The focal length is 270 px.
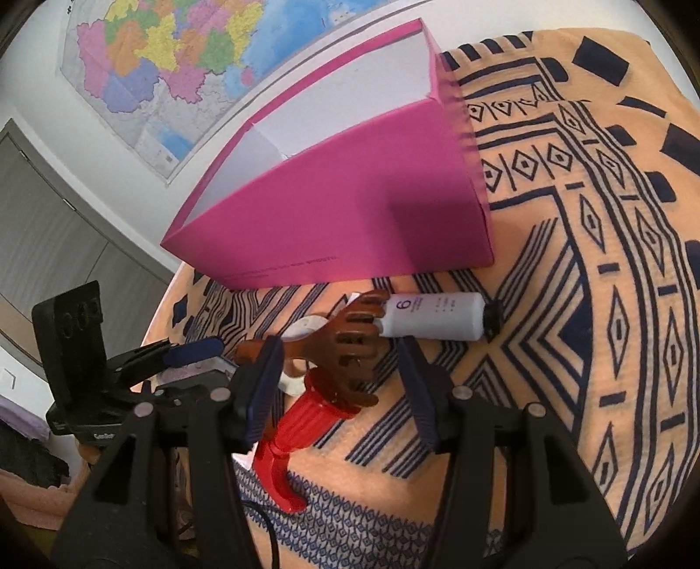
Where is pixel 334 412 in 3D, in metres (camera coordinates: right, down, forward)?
(-0.002, 0.069, 0.123)

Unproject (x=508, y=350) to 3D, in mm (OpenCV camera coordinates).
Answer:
(83, 37, 110)

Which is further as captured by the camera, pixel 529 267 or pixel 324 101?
pixel 324 101

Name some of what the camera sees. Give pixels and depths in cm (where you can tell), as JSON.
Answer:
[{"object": "grey door", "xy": [44, 228]}, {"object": "wall map", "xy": [175, 53]}, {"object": "brown hand-shaped wooden scratcher", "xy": [355, 346], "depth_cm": 13.3}, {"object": "red ribbed handle", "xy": [306, 425], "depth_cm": 12.8}, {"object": "white tube", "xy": [433, 320], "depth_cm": 12.5}]

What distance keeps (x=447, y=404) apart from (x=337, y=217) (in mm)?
103

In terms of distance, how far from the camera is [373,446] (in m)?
0.12

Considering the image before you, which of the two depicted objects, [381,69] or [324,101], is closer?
[381,69]

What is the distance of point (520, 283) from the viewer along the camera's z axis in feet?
0.40

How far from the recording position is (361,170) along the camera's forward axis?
105 mm

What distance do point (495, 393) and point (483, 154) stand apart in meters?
0.19

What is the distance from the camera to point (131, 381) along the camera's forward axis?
16.9 centimetres

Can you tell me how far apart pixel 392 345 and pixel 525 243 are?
10.1 cm

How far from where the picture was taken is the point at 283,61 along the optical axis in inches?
11.69

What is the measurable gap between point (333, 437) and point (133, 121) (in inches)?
30.97

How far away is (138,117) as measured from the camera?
1.438 ft

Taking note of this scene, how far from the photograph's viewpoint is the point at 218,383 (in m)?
0.15

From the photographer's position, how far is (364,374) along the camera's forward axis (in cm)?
12.4

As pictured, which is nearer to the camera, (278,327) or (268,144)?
(278,327)
